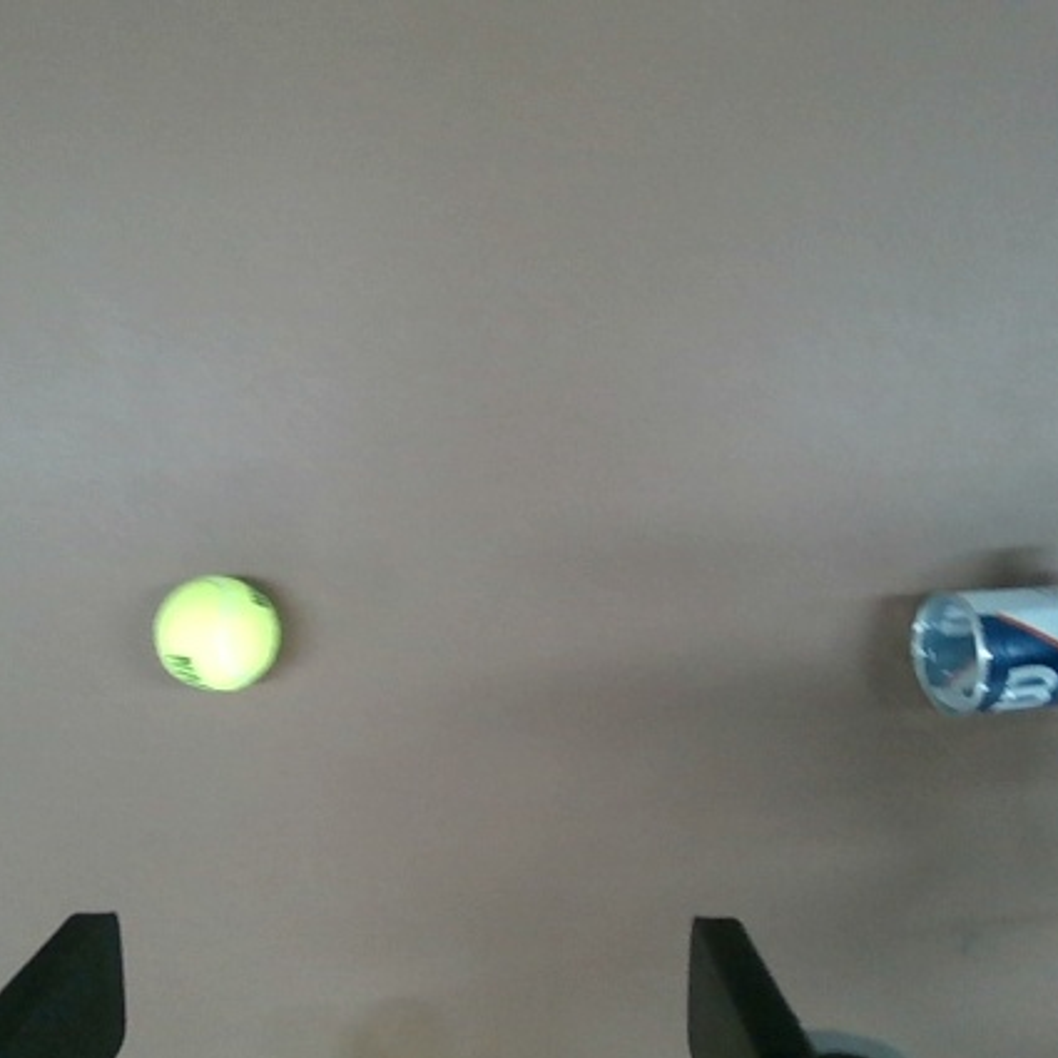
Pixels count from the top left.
**Question:** width of the yellow-green tennis ball at (217, 628)? Say it as you would aloud.
**Answer:** seven centimetres

**Question:** Give the 3D distance separating the can at (992, 648) and the yellow-green tennis ball at (217, 628). Say it as you would aloud.
**Answer:** forty-five centimetres

**Question:** The can — depth? Say it as you would aloud.
**Answer:** fifty-six centimetres

